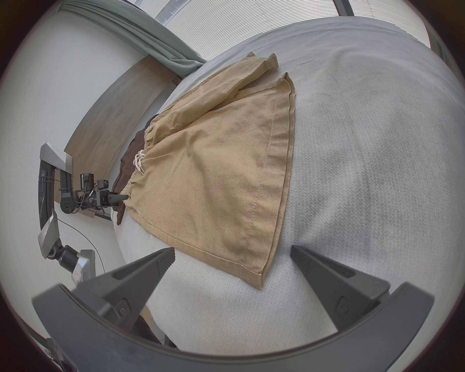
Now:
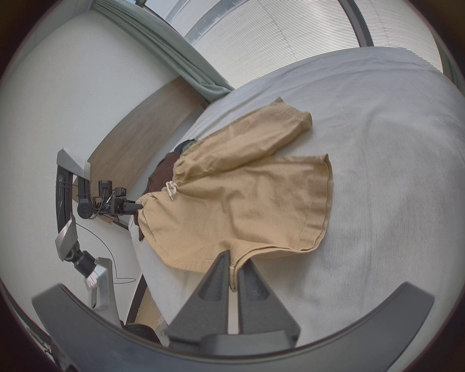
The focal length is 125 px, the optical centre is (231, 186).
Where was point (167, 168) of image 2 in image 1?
[138, 145]
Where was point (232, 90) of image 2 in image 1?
[204, 62]
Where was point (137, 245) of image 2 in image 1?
[117, 231]
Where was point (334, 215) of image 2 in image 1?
[306, 138]
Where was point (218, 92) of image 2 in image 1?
[189, 66]
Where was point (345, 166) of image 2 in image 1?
[314, 90]
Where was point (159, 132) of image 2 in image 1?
[130, 114]
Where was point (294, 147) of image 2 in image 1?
[258, 87]
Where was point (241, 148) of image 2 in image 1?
[201, 100]
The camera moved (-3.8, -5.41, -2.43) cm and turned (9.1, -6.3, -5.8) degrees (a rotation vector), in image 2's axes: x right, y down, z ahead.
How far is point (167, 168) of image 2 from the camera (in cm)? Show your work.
Match in image 1: (138, 145)
Lens distortion: too large to triangulate
Depth by eye ≈ 53.0 cm
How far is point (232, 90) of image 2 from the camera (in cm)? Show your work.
Match in image 1: (204, 62)
Lens distortion: too large to triangulate
Depth by eye ≈ 106.0 cm
